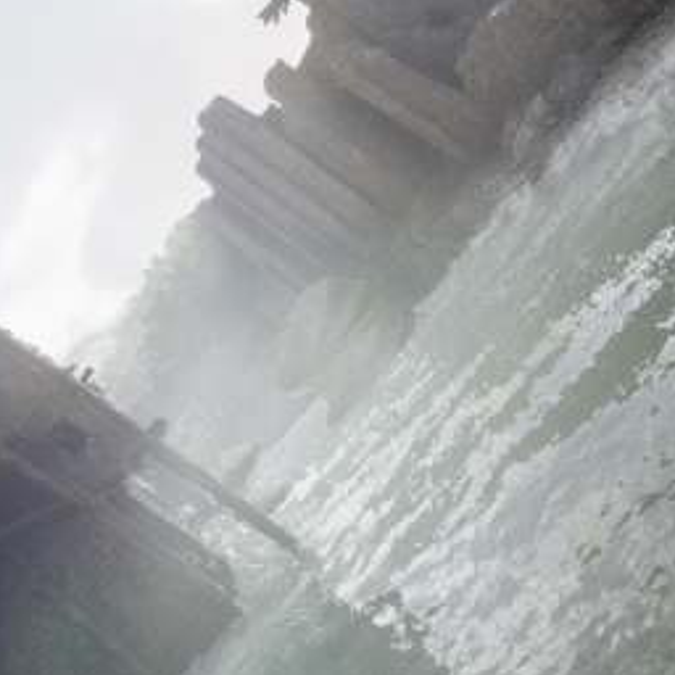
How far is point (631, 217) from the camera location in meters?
17.0

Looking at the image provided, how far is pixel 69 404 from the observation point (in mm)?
21670

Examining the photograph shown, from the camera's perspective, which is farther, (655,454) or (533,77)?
(533,77)

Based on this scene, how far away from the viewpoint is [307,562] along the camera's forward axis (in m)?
18.8

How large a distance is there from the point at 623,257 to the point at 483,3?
82.1 feet

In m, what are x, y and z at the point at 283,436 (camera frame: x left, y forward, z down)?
(2.87, 40.87, 4.82)

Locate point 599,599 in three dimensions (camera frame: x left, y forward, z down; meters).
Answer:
(-2.26, 8.14, 2.38)

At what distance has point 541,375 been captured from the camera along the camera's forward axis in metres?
14.5

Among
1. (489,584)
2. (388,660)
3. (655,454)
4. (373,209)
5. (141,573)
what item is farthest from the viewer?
(373,209)

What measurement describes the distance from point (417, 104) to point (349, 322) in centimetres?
984

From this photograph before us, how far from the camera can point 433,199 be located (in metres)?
39.4

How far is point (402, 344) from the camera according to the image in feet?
99.2

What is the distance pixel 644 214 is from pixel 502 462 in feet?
19.4

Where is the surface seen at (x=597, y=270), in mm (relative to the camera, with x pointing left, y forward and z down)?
(-4494, 16476, -1191)

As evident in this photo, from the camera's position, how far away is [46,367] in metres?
21.7

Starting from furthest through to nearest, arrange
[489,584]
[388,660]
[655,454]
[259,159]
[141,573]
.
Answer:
[259,159]
[141,573]
[388,660]
[489,584]
[655,454]

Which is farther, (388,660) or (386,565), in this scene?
(386,565)

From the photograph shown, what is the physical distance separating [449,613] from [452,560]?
131cm

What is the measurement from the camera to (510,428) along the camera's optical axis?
14.1 m

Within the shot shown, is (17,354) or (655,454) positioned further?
(17,354)

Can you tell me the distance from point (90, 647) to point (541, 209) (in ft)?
54.9

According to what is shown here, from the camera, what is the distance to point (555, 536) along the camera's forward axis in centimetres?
969

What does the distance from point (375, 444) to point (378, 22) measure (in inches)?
1004
